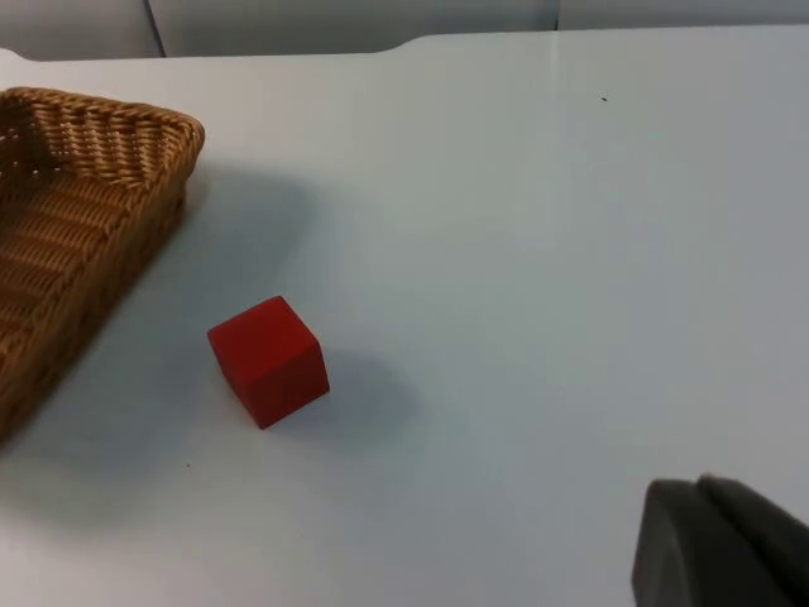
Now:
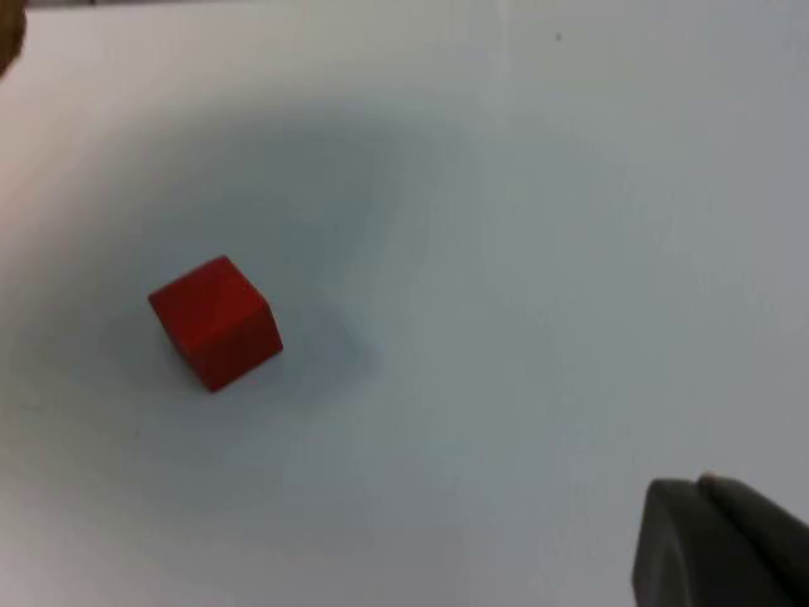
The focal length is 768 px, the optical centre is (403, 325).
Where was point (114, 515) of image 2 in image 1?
[163, 543]
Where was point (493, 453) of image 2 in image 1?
[536, 496]
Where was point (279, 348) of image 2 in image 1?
[327, 388]
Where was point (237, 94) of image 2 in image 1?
[294, 152]
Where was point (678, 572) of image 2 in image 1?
on the gripper
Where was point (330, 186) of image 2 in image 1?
[380, 238]
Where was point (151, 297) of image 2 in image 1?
[209, 333]
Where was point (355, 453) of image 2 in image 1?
[399, 491]
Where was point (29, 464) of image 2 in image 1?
[85, 491]
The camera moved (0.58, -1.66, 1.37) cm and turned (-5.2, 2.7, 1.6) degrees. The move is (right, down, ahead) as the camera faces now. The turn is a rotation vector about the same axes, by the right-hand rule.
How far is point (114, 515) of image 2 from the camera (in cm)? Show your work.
Same point in image 1: (163, 543)
Lens distortion: small
Corrected for the turn = (163, 543) rotated by (5.2, -2.7, -1.6) degrees = (134, 479)
Shift in y = 479 − 515 = -36 px
Pixels from centre = 479 − 325 = 154 px
Depth = (focal length × move down − pixels from centre × move ahead) / shift = (768 × (-1.66) − 154 × 1.37) / (-36) = (-1274.88 − 210.98) / (-36) = -1485.86 / (-36) = 41.3 cm
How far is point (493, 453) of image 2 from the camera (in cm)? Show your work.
Same point in image 1: (536, 496)
Lens distortion: small
Corrected for the turn = (536, 496) rotated by (5.2, -2.7, -1.6) degrees = (501, 420)
Shift in y = 420 − 453 = -33 px
Pixels from centre = 420 − 325 = 95 px
Depth = (focal length × move down − pixels from centre × move ahead) / shift = (768 × (-1.66) − 95 × 1.37) / (-33) = (-1274.88 − 130.15) / (-33) = -1405.03 / (-33) = 42.6 cm
